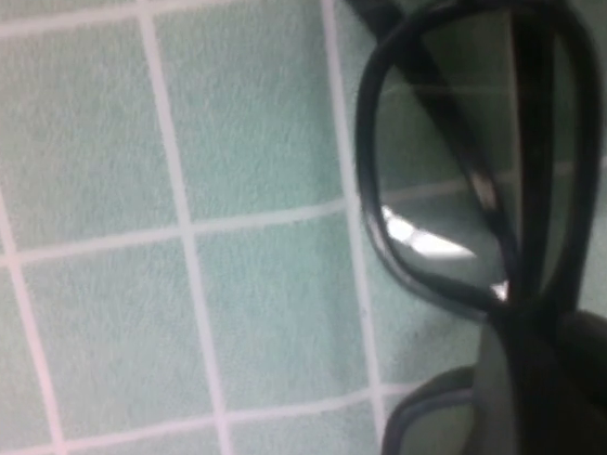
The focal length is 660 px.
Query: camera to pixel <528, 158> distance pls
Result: 152 mm.
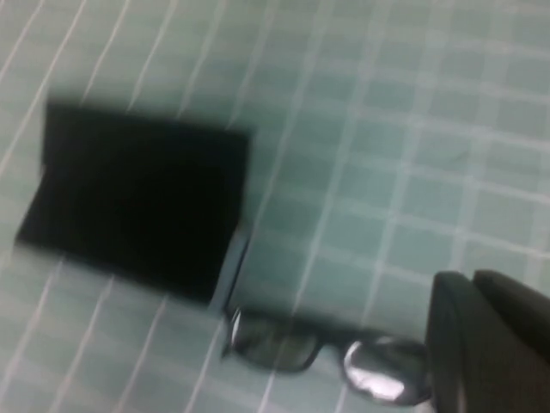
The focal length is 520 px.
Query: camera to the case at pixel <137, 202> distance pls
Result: 374 mm.
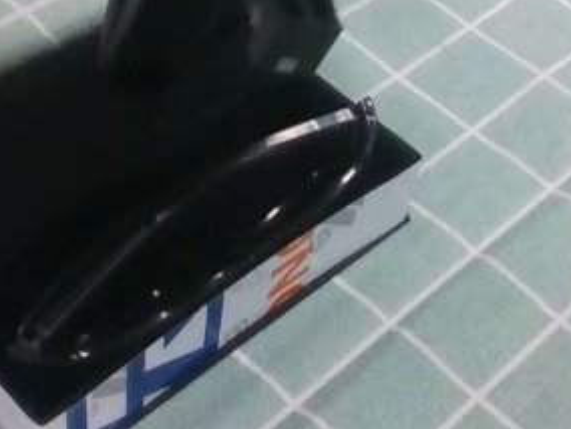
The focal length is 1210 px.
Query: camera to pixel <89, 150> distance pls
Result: 371 mm.
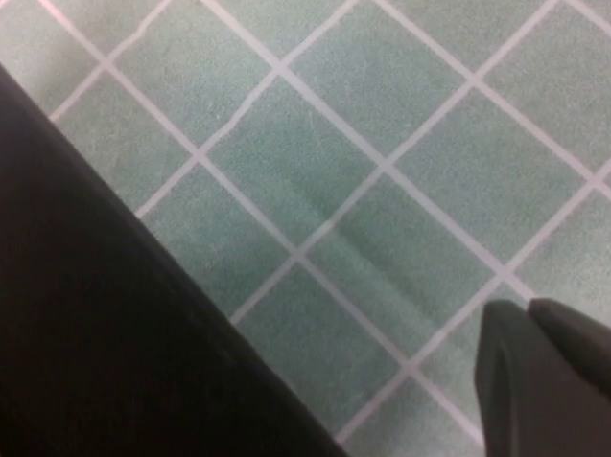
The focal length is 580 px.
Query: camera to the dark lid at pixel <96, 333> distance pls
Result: 116 mm.
